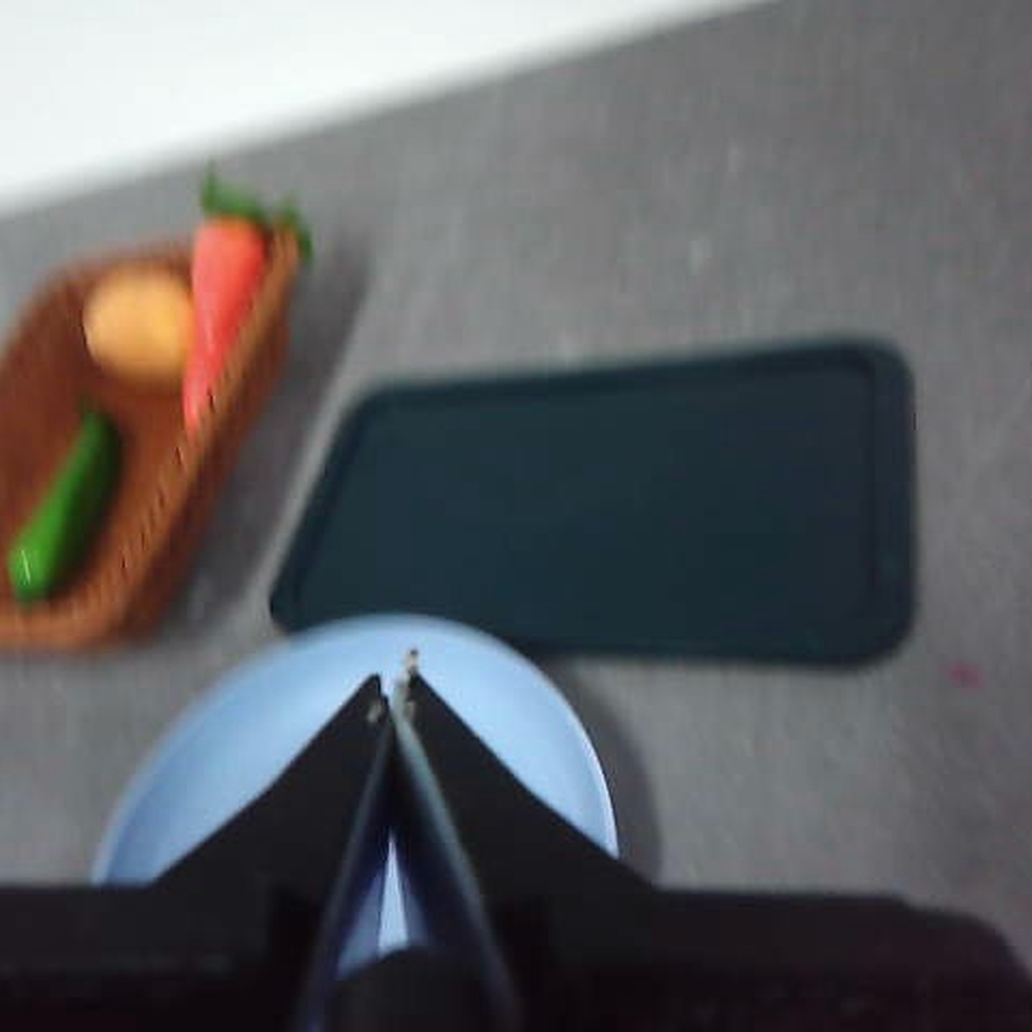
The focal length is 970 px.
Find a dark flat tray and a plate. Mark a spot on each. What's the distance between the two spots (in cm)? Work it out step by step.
Dark flat tray: pixel (635, 506), depth ≈ 41.8 cm
Plate: pixel (252, 751), depth ≈ 41.5 cm
Difference across the image ≈ 19.5 cm
Depth difference = 41.8 - 41.5 = 0.3 cm
Distance = √(difference across the image² + depth difference²) = √(19.5² + 0.3²) = 19.5 cm
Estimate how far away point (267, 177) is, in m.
0.756
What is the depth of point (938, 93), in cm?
50.7
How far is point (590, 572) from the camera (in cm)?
40.7
